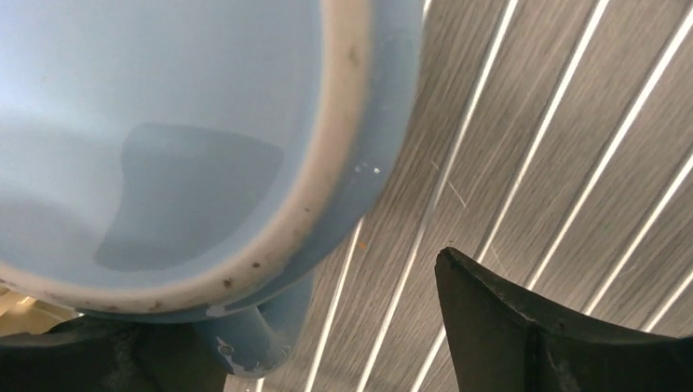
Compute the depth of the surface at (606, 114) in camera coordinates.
approx. 6.4 in
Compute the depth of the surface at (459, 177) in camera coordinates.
approx. 7.2 in
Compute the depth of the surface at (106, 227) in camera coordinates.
approx. 3.0 in
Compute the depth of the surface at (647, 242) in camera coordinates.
approx. 7.1 in
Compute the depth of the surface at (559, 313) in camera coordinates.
approx. 3.3 in
